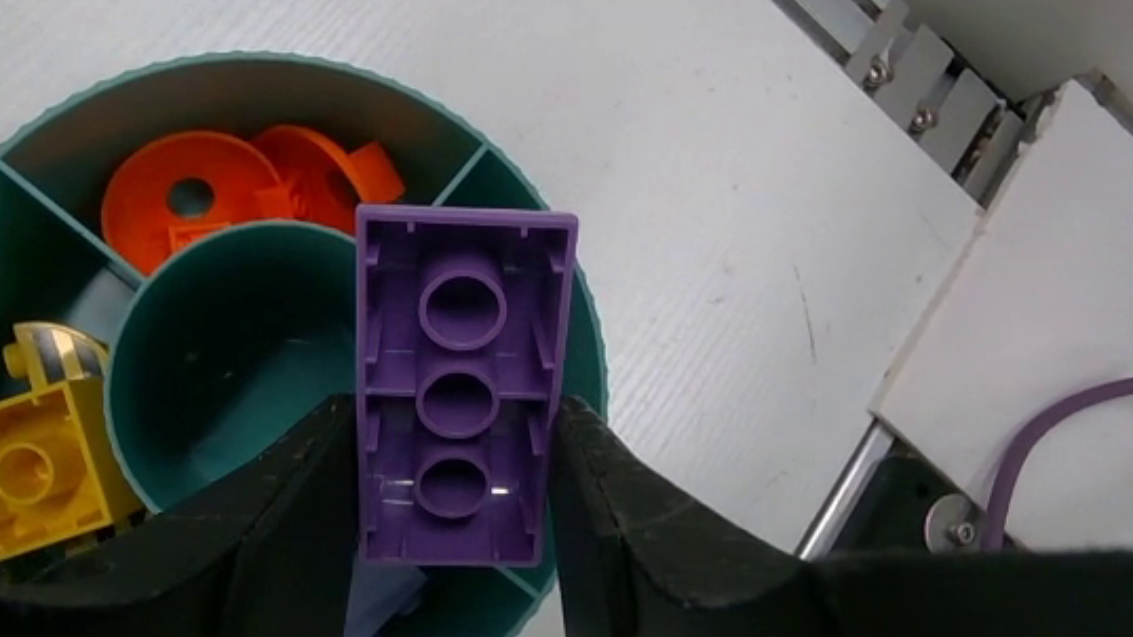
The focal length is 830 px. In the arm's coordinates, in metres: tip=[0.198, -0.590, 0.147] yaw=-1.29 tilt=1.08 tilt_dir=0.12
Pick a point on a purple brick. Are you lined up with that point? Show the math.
Purple brick: pixel (463, 287)
Going straight down, the gripper lands at: (452, 411)
Error right in the picture ≈ -0.003 m
Error up in the picture ≈ 0.020 m
Picture right, in the arm's axes = (cos(yaw), sin(yaw)) = (cos(-1.29), sin(-1.29)) = (0.277, -0.961)
Picture up, in the arm's axes = (-sin(yaw), cos(yaw)) = (0.961, 0.277)
Move = error right × picture right + error up × picture up = -0.003 × (0.277, -0.961) + 0.020 × (0.961, 0.277) = (0.018, 0.008) m
Target = tip + move = (0.198, -0.590) + (0.018, 0.008) = (0.216, -0.582) m
Length of the move = √(0.018² + 0.008²) = 0.01970 m
Lined up (within 0.02 m)? 0.01970 < 0.02, so yes
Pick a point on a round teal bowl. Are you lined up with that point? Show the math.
Round teal bowl: pixel (17, 252)
Going straight down, the gripper lands at: (452, 411)
Error right in the picture ≈ -0.089 m
Error up in the picture ≈ 0.040 m
Picture right, in the arm's axes = (cos(yaw), sin(yaw)) = (cos(-1.29), sin(-1.29)) = (0.277, -0.961)
Picture up, in the arm's axes = (-sin(yaw), cos(yaw)) = (0.961, 0.277)
Move = error right × picture right + error up × picture up = -0.089 × (0.277, -0.961) + 0.040 × (0.961, 0.277) = (0.014, 0.097) m
Target = tip + move = (0.198, -0.590) + (0.014, 0.097) = (0.212, -0.493) m
Length of the move = √(0.014² + 0.097²) = 0.098 m
Lined up (within 0.02 m)? 0.098 ≥ 0.02, so no
